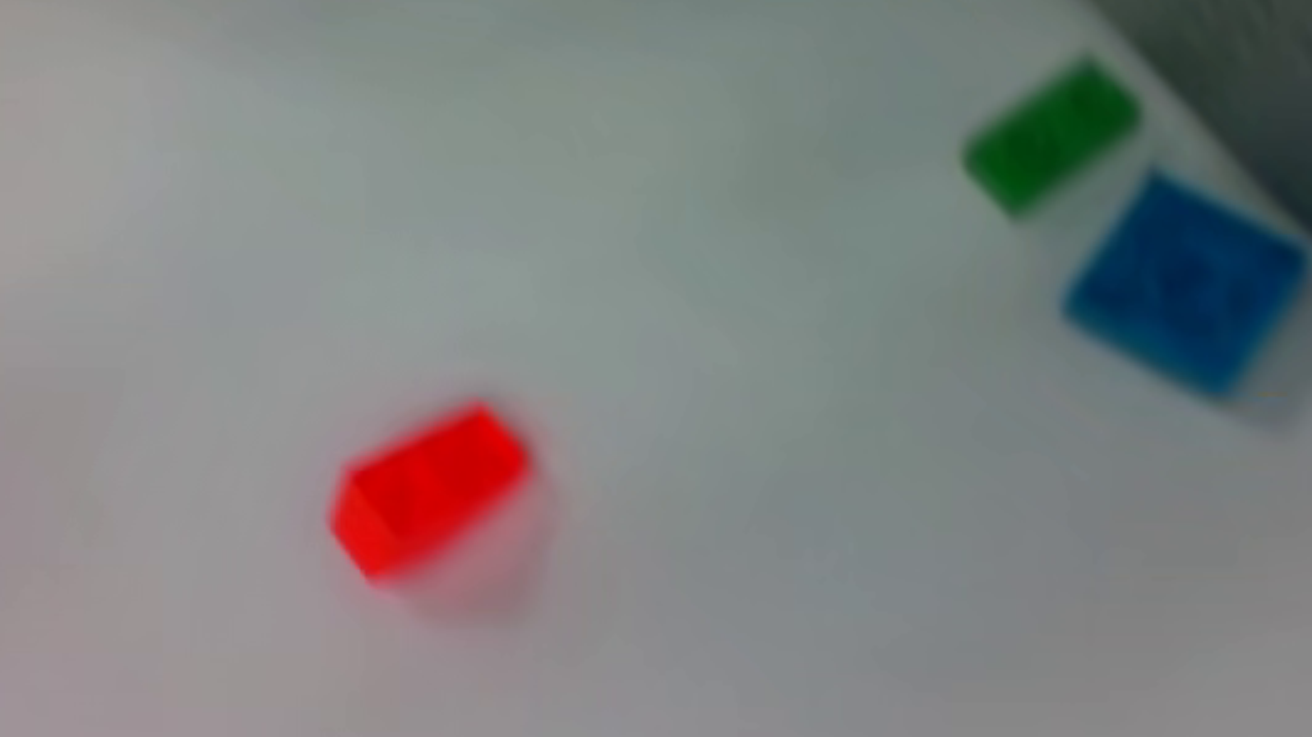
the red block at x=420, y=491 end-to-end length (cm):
3.6
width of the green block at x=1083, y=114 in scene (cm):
1.7
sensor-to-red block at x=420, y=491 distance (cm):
26.7
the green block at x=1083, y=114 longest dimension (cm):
3.2
